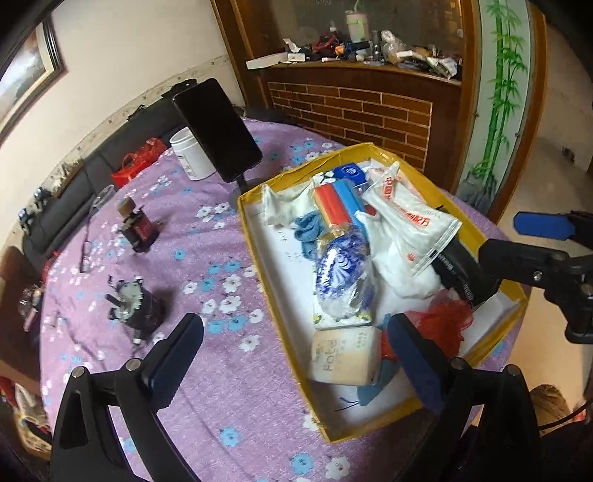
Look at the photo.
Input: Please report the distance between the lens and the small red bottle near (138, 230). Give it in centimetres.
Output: Depth: 31.9 centimetres.
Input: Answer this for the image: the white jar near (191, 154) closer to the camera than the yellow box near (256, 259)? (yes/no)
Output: No
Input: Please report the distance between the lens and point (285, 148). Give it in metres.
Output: About 0.414 metres.
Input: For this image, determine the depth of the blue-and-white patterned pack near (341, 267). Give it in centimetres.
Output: Close to 18.8 centimetres.
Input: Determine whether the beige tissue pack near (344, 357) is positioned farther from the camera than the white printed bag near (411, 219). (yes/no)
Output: No
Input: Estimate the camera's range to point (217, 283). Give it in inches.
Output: The depth is 10.9 inches.
